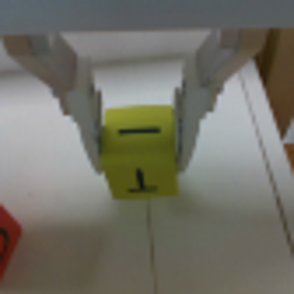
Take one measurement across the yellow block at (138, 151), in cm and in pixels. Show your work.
Real size ≈ 3.8 cm
Opposite edges: (102, 154), (172, 150)
Size in pixels = √((172 - 102)² + (154 - 150)²) = 70 px
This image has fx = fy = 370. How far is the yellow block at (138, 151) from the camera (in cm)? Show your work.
Distance from the camera = focal length · real size / size in pixels = 370 · 3.8 / 70 = 20.1 cm
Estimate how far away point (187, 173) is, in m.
0.225
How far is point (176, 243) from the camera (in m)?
0.202
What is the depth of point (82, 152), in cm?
23.8
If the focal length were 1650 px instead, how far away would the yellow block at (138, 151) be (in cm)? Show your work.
Distance from the camera = focal length · real size / size in pixels = 1650 · 3.8 / 70 = 89.6 cm
